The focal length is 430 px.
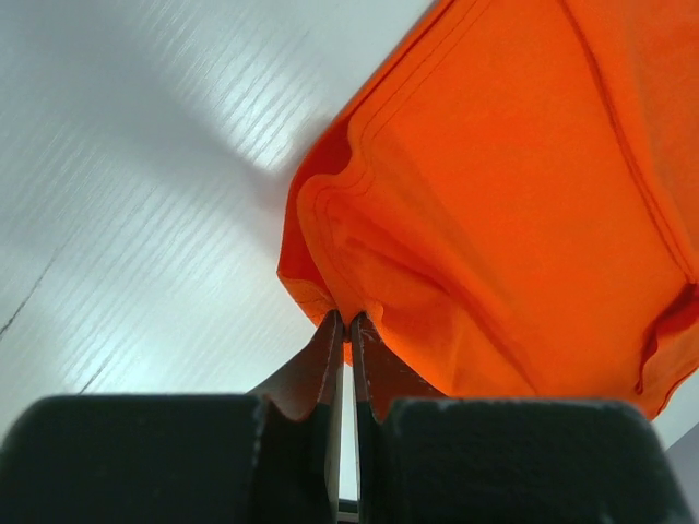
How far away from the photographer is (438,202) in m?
0.211

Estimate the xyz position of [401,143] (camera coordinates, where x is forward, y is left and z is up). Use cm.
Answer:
(18.9, -2.2, 5.5)

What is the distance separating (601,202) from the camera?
267mm

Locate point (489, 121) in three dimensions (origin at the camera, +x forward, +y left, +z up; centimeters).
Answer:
(20.5, -6.6, 7.1)

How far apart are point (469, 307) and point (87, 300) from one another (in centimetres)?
19.8

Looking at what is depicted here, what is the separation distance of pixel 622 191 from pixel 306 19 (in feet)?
0.739

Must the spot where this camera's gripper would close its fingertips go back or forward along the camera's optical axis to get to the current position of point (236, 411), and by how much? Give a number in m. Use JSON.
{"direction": "back", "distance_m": 0.116}

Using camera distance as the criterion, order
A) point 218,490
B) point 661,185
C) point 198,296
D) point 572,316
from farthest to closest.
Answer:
1. point 572,316
2. point 661,185
3. point 198,296
4. point 218,490

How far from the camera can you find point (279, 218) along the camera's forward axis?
0.187 m

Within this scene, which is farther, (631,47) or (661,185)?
(661,185)

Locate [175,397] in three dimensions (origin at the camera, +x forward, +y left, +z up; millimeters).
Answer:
(34, 14, -10)

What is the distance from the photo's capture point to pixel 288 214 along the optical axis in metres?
0.183

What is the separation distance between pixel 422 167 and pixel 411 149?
1.1 cm

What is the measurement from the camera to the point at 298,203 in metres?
0.177

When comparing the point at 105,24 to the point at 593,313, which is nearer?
the point at 105,24

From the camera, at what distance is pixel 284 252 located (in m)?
0.187

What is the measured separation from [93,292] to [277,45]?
12.0 cm

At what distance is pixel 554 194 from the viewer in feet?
0.810

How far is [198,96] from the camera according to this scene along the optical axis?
14.9 cm

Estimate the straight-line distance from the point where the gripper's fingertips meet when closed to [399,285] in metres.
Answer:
0.076

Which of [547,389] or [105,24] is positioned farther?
[547,389]

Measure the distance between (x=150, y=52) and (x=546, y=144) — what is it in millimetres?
190

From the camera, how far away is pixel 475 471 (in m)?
0.030

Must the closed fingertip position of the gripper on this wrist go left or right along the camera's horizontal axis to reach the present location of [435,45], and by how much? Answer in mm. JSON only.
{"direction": "right", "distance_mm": 36}

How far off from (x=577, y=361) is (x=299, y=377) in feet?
1.091

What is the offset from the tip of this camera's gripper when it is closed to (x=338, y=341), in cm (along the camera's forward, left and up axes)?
(-3.7, 0.2, -0.2)

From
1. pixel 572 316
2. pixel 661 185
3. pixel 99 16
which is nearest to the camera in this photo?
pixel 99 16
